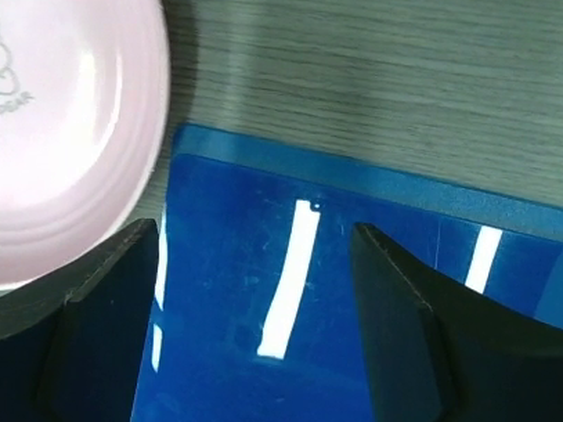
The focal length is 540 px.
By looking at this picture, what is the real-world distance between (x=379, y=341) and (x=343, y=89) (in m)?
0.121

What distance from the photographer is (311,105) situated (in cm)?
21.4

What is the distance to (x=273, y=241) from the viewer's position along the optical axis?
0.233 m

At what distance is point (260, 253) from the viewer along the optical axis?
0.235m

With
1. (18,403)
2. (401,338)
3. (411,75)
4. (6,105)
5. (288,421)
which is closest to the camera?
(18,403)

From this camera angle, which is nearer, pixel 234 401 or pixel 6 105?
pixel 6 105

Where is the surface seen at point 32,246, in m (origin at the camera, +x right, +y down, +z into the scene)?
(-0.112, 0.016, 0.240)

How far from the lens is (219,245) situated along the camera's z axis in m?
0.238

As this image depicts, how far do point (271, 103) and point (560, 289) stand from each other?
0.444 feet

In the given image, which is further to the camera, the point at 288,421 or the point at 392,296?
the point at 288,421

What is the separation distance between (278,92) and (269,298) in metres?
0.089

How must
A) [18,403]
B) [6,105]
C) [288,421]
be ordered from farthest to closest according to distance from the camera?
[288,421] → [6,105] → [18,403]

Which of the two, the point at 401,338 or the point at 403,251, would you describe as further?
the point at 403,251

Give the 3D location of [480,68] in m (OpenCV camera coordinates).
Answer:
(0.074, -0.053, 0.199)

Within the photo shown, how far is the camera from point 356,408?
9.81 inches

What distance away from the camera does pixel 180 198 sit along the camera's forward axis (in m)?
0.234

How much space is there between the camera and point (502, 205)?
0.212 metres

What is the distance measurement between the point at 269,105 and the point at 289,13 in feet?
0.121

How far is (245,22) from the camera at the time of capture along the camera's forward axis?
207 mm

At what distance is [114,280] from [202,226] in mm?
131

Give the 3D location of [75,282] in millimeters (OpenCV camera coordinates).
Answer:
(-37, 13, 96)

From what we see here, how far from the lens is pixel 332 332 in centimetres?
24.0

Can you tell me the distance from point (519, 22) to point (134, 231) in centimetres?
15.4
